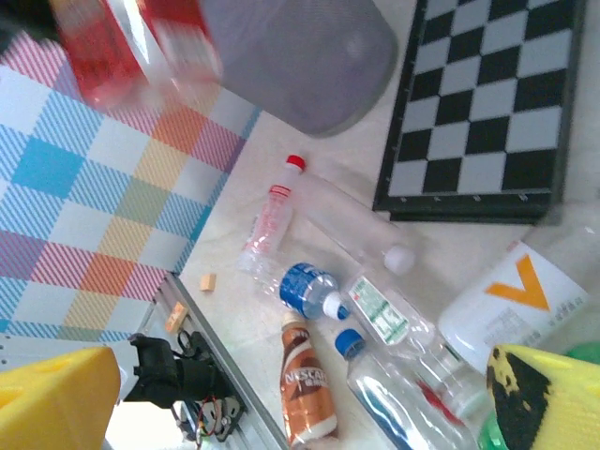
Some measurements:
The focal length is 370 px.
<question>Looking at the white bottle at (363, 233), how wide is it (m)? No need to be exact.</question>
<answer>0.05 m.</answer>
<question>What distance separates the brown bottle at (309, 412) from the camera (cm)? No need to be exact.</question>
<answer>39 cm.</answer>
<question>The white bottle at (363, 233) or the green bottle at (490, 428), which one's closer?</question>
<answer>The green bottle.</answer>
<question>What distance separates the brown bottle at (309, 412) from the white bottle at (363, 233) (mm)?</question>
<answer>202 mm.</answer>
